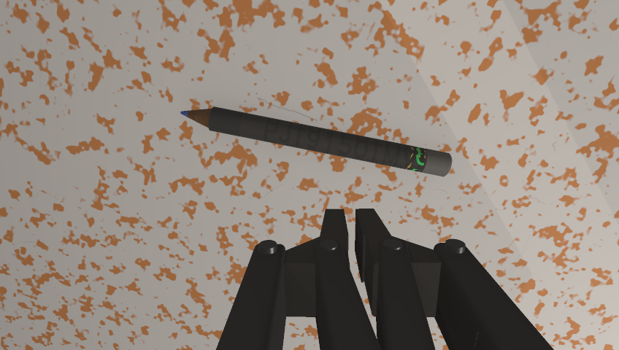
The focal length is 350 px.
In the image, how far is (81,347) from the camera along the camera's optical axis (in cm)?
24.0

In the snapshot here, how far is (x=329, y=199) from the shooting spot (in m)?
0.195

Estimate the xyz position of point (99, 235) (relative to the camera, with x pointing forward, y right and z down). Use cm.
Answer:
(21.0, -12.7, 3.7)

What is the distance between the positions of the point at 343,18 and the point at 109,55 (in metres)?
0.119

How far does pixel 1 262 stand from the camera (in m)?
0.221

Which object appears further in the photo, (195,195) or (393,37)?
(195,195)

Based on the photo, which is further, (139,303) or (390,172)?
(139,303)

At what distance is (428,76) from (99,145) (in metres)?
0.178

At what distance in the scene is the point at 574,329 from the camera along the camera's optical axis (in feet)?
0.699

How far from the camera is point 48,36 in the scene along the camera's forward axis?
17.5 cm

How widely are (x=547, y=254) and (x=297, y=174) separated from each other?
0.149 meters

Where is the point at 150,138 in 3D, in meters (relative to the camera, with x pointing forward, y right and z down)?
(0.189, -0.086, -0.020)

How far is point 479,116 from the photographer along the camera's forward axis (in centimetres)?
17.6

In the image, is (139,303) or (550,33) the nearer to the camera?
(550,33)

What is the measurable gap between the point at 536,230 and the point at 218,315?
0.645 ft

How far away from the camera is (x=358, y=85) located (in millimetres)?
174

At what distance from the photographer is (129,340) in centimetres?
23.5

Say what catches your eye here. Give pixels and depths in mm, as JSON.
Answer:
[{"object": "marker", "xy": [323, 140], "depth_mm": 172}]
